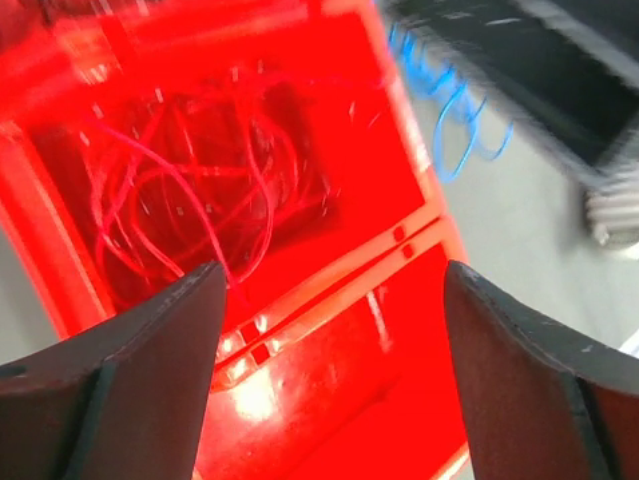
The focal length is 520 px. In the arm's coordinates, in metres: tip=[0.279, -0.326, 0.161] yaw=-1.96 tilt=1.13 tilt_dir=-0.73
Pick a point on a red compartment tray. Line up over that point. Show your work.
Red compartment tray: pixel (342, 433)
Going straight down, the gripper lands at: (172, 281)
Offset right in the image ≈ 0.107 m
Offset up in the image ≈ -0.090 m
Image right, in the arm's axes = (cos(yaw), sin(yaw)) = (cos(-1.96), sin(-1.96)) = (-0.379, -0.925)
Image up, in the arm's axes = (-sin(yaw), cos(yaw)) = (0.925, -0.379)
Move = offset right · image right + offset up · image up = 0.107 · (-0.379, -0.925) + (-0.090) · (0.925, -0.379) = (-0.124, -0.065) m
Target = tip + move = (0.279, -0.326) + (-0.124, -0.065) = (0.155, -0.391) m
Length of the move = √((-0.124)² + (-0.065)²) = 0.140 m
Lined up already (within 0.02 m)? 0.140 ≥ 0.02, so no
